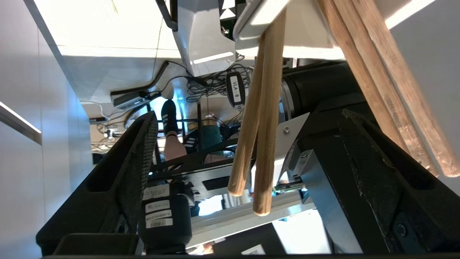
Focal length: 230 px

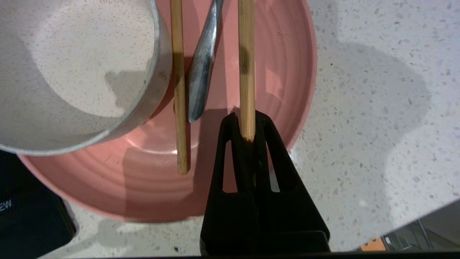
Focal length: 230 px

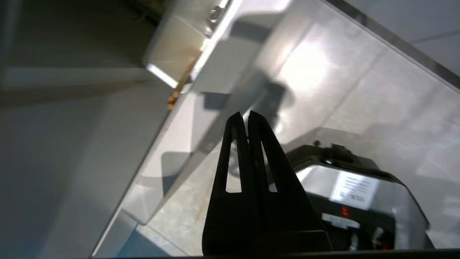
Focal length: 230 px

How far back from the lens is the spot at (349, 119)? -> 81.8 cm
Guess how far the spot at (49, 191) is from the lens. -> 29.5 cm
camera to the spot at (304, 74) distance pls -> 81.5 cm
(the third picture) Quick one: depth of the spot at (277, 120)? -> 87.6 cm
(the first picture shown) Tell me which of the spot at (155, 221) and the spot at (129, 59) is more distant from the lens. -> the spot at (129, 59)
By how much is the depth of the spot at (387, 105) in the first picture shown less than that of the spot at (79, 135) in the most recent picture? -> 16.1 cm
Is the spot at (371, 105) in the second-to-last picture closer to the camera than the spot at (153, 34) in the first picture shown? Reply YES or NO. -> YES
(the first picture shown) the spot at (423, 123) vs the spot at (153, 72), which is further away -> the spot at (153, 72)
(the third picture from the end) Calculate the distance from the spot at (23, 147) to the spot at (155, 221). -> 37.9 cm
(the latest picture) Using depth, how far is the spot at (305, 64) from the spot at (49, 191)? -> 77.2 cm
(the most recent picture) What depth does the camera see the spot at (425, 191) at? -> 83.5 cm
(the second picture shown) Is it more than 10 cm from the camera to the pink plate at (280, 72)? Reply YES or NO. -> YES
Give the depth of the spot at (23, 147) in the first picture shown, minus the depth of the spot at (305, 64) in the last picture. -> -30.4 cm
